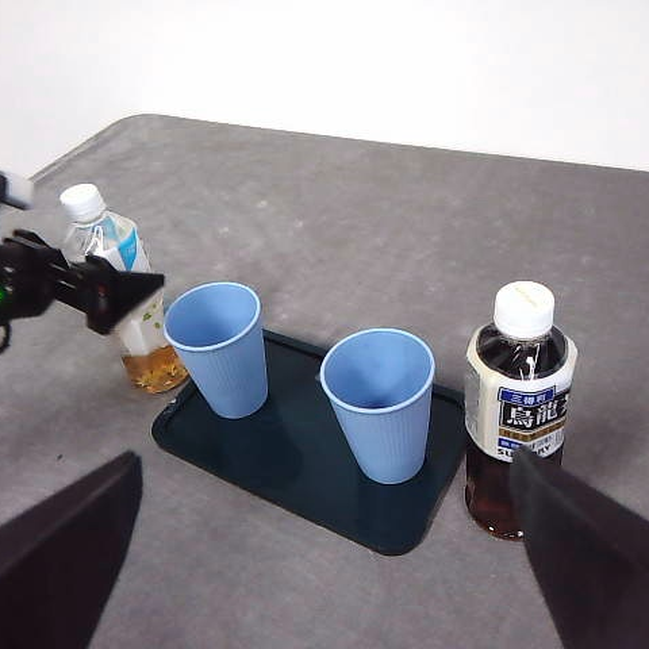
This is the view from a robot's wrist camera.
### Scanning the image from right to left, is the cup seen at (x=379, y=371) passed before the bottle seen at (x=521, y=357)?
No

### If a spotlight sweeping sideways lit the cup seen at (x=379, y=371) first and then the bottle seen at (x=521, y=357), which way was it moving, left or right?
Right

